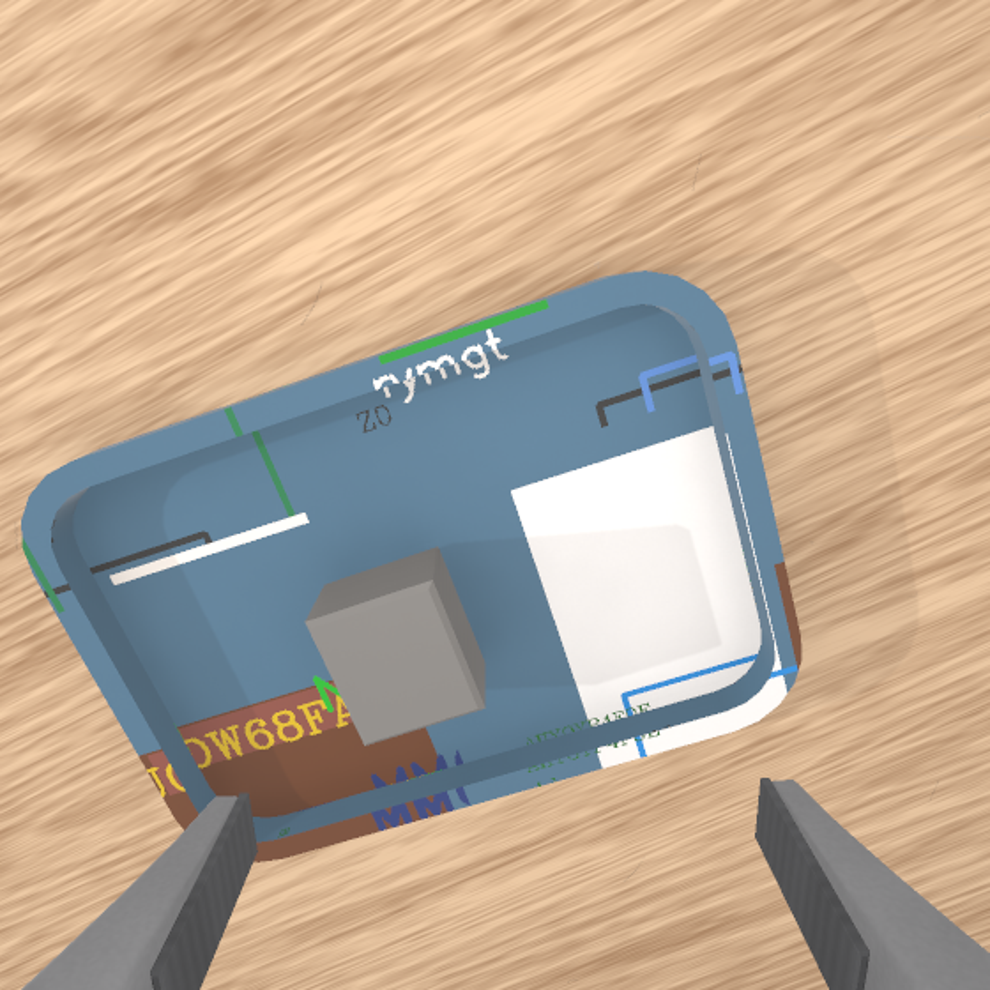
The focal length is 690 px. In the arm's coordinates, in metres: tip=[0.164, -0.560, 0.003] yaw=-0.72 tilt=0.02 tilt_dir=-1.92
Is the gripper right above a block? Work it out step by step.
Block: pixel (400, 647)
Where the gripper would land: (498, 626)
Error right in the picture ≈ -0.020 m
Error up in the picture ≈ 0.006 m, after correcting for the viewing angle (in raw pixels, the point is below the landing spot)
Picture right, in the arm's axes = (cos(yaw), sin(yaw)) = (cos(-0.72), sin(-0.72)) = (0.752, -0.659)
Picture up, in the arm's axes = (-sin(yaw), cos(yaw)) = (0.659, 0.752)
Move = error right × picture right + error up × picture up = -0.020 × (0.752, -0.659) + 0.006 × (0.659, 0.752) = (-0.011, 0.018) m
Target = tip + move = (0.164, -0.560) + (-0.011, 0.018) = (0.153, -0.542) m
Length of the move = √((-0.011)² + 0.018²) = 0.021 m
Lined up (within 0.02 m)? 0.021 ≥ 0.02, so no
